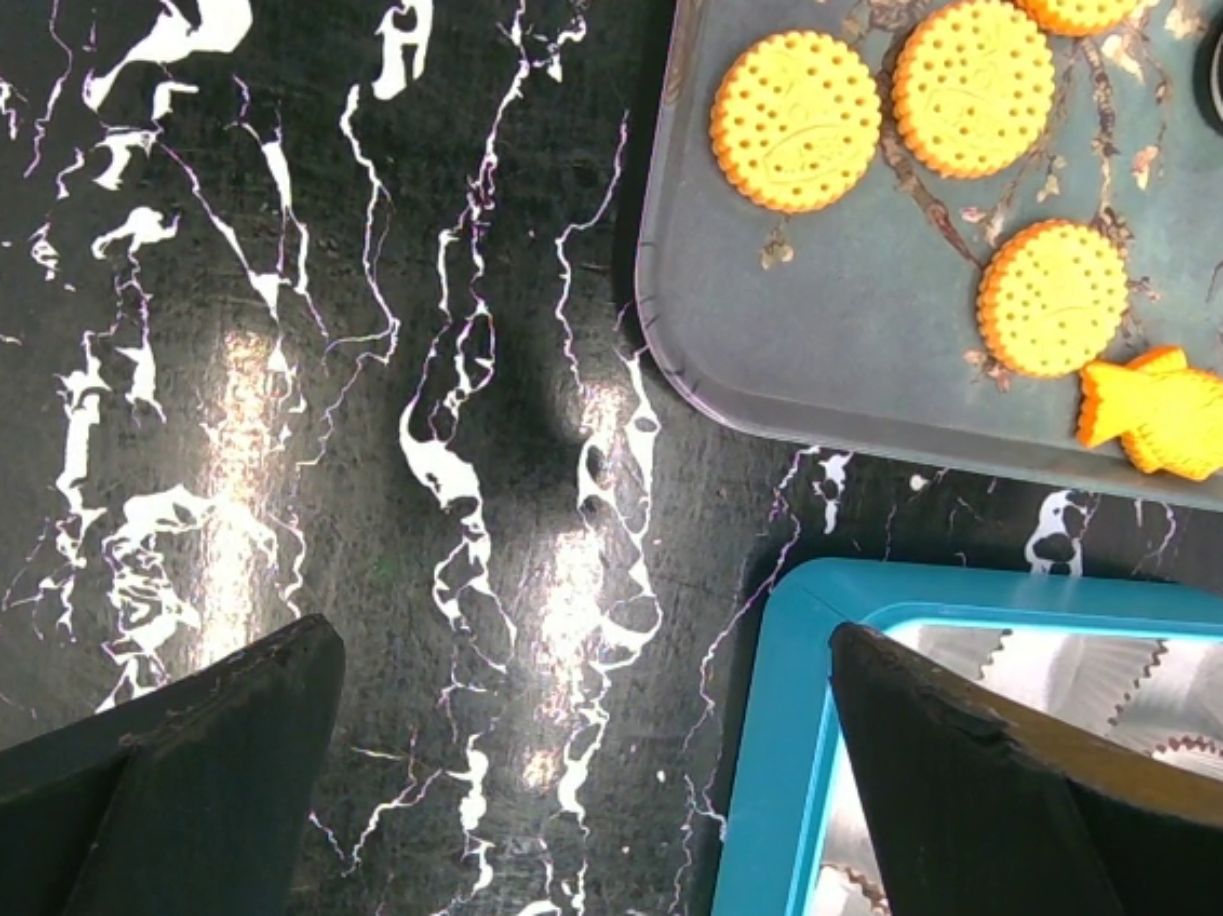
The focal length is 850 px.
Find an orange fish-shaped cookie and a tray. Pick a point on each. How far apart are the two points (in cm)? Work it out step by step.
Orange fish-shaped cookie: pixel (1176, 415), depth ≈ 27.3 cm
Tray: pixel (822, 325), depth ≈ 26.0 cm
Gap in the image plane ≈ 12.3 cm
Depth gap = 27.3 - 26.0 = 1.3 cm
Straight-line distance = √(gap in the image plane² + depth gap²) = √(12.3² + 1.3²) = 12.4 cm
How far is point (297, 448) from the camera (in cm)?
24.4
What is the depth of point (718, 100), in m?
0.23
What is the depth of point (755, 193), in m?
0.24
